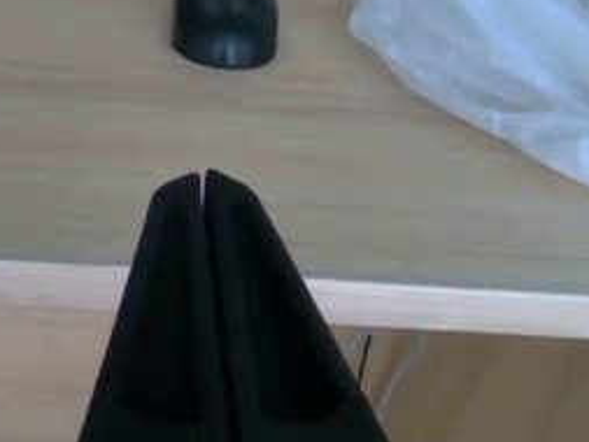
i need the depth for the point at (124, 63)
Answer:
34.7 centimeters
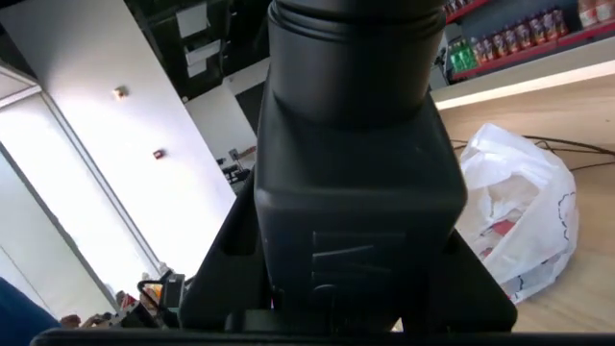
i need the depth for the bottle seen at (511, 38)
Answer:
175.7 centimeters
